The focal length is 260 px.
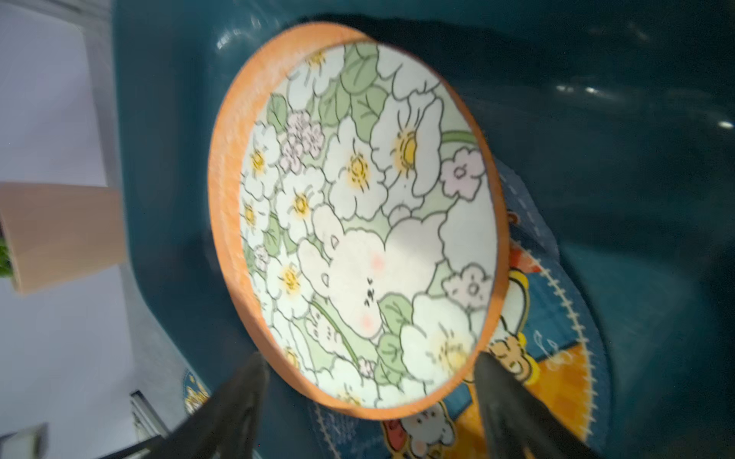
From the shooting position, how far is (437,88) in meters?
0.11

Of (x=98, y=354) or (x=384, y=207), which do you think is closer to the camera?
(x=384, y=207)

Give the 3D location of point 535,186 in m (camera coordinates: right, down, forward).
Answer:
(0.078, -0.017, 0.120)

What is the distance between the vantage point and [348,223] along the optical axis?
146mm

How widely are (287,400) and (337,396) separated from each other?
1.78 inches

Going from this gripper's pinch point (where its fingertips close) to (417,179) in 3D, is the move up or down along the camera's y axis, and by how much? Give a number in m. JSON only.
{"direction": "up", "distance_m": 0.070}

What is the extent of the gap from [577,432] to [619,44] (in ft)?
0.51

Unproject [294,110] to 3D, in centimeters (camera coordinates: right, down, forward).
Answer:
(-4.4, -6.6, 15.9)

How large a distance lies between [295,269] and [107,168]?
492 mm

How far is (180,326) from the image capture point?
0.21 m

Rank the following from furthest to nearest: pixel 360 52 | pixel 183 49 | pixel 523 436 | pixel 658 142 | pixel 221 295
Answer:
pixel 221 295, pixel 183 49, pixel 360 52, pixel 658 142, pixel 523 436

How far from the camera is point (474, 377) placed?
0.09m

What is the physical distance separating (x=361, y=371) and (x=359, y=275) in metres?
0.06

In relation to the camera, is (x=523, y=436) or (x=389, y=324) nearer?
(x=523, y=436)

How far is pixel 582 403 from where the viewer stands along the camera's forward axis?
0.12m

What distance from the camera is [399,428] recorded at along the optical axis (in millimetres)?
166

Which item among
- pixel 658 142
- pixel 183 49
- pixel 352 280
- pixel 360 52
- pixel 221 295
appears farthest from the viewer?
pixel 221 295

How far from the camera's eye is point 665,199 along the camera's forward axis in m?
0.10

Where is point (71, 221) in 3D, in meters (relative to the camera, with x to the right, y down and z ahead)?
(-0.370, -0.005, 0.322)

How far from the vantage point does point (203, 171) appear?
0.24 m

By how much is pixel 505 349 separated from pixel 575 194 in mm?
79

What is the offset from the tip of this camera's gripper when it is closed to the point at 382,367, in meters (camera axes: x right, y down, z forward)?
(0.008, 0.025, 0.051)

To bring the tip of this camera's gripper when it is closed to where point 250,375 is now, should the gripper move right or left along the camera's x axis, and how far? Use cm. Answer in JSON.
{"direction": "left", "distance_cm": 4.0}

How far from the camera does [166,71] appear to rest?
0.639 feet

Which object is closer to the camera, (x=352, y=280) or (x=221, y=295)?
(x=352, y=280)

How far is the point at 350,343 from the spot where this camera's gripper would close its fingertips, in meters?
0.06

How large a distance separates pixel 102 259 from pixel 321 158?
393 mm
